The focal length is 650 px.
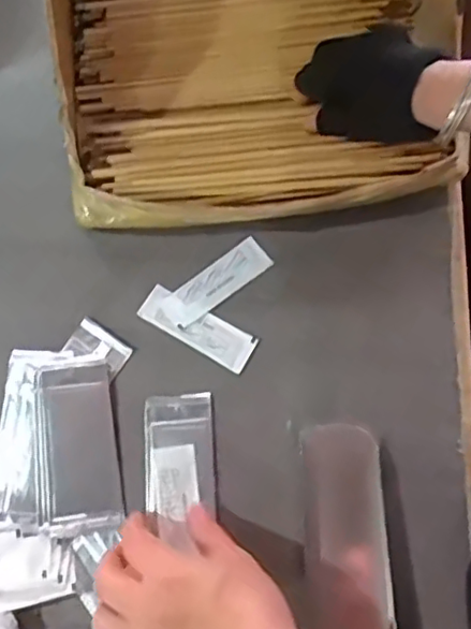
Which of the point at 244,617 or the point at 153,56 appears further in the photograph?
the point at 153,56

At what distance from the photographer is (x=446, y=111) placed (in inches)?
17.04

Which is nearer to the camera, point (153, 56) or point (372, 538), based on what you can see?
point (372, 538)

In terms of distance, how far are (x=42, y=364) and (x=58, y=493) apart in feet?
0.321

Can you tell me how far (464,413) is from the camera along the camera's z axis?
1.553 feet

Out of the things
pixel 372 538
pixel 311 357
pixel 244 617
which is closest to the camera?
pixel 244 617

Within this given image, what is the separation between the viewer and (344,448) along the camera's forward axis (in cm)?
46.9

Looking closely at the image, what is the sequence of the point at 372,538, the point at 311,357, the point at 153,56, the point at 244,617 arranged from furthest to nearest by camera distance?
the point at 153,56 → the point at 311,357 → the point at 372,538 → the point at 244,617

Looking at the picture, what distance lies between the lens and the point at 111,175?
1.652 feet

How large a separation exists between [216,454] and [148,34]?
1.159 ft

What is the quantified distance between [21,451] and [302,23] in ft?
1.364

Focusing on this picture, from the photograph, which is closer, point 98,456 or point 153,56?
point 98,456

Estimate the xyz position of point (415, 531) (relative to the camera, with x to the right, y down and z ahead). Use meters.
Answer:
(0.121, 0.146, 0.447)

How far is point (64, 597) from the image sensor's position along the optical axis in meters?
0.442

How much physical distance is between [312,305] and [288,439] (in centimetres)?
10.5

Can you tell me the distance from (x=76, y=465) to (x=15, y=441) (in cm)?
5.1

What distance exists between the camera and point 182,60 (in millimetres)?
540

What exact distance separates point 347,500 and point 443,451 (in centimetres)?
7.9

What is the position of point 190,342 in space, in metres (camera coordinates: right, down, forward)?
(-0.035, 0.022, 0.499)

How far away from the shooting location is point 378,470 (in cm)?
46.2

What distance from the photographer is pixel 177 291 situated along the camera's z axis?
20.18 inches

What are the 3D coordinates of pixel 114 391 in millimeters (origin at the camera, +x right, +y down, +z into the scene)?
(-91, 58, 488)

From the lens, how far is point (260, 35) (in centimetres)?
54.9
